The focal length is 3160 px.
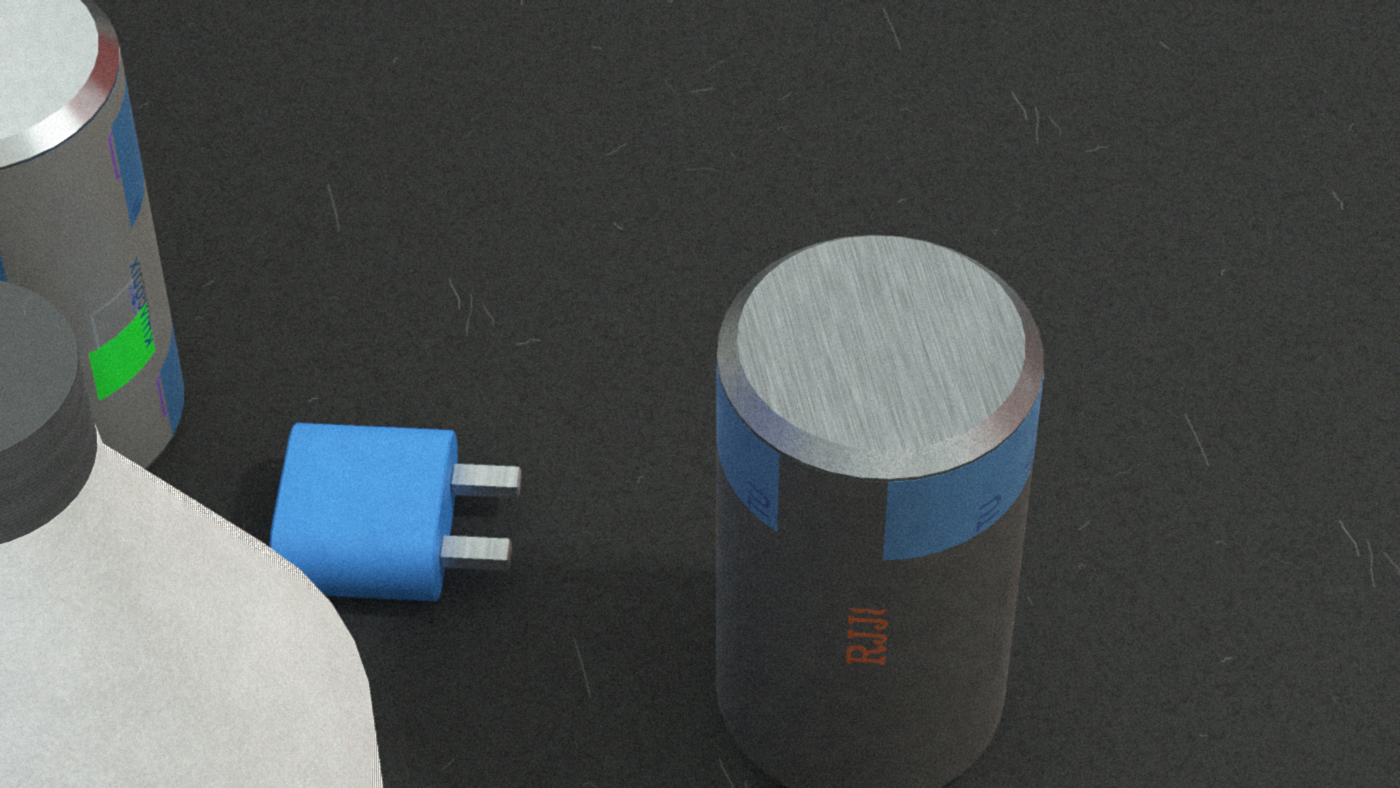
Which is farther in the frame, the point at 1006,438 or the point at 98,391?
the point at 98,391

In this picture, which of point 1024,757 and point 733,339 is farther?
point 1024,757

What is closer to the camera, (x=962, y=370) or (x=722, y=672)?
(x=962, y=370)

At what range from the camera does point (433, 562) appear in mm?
730

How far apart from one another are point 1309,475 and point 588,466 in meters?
0.176

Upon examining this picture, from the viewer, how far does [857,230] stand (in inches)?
32.44

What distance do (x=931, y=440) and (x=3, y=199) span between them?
8.32 inches

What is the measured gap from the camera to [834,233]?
82.3cm

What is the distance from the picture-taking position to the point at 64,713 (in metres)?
0.393

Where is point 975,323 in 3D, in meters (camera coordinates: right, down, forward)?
(0.056, -0.014, 0.637)

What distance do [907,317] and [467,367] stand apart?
0.606 feet

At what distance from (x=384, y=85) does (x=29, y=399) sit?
0.494 metres

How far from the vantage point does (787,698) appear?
0.680 meters

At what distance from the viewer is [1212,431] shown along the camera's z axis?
778 mm

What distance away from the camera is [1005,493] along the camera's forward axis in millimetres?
637

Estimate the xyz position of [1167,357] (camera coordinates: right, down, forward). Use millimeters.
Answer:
(118, -9, 795)

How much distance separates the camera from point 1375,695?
28.58 inches
